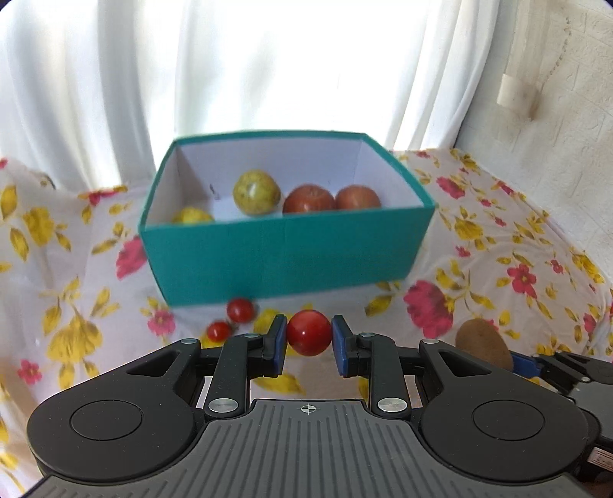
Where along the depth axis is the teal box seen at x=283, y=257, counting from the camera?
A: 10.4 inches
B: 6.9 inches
A

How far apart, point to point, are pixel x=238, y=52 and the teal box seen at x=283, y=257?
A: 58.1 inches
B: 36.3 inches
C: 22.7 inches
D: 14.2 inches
D

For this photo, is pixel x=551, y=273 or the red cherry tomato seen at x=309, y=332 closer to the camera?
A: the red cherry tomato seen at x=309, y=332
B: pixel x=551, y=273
A

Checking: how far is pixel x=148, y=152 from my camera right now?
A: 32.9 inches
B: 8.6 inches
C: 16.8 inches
C

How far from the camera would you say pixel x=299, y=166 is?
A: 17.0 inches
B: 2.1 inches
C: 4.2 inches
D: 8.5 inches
A

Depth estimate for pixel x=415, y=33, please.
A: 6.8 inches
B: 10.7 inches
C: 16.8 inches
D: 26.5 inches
C

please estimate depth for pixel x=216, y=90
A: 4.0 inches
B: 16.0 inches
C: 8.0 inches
B

